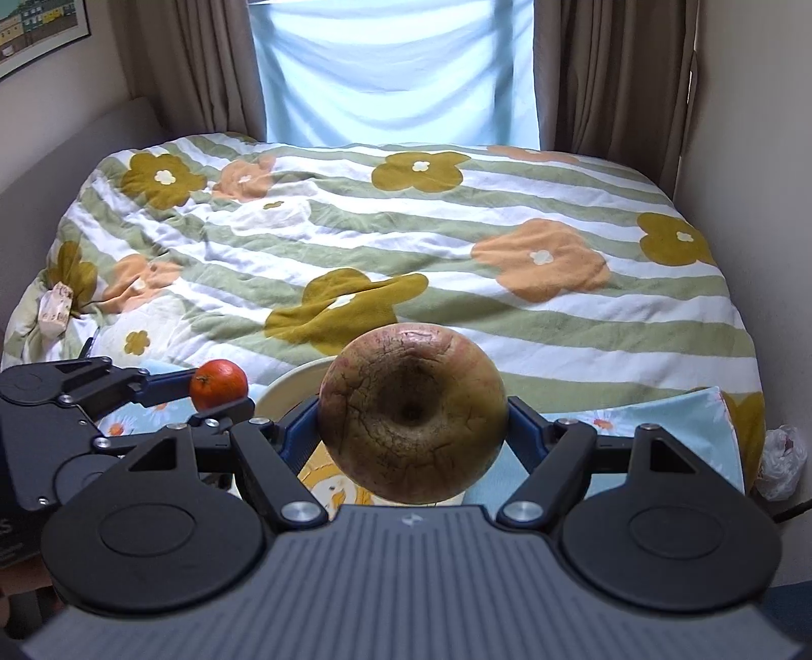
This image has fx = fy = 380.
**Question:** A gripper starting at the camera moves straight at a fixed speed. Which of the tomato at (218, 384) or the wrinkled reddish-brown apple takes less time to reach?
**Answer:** The wrinkled reddish-brown apple.

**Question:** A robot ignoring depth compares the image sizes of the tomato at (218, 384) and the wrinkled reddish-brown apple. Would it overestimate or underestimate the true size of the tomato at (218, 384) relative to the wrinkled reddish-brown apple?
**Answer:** Underestimate.

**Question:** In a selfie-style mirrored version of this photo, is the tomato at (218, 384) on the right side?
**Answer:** Yes.

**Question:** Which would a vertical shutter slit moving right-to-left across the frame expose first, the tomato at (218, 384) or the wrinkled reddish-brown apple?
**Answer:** The wrinkled reddish-brown apple.

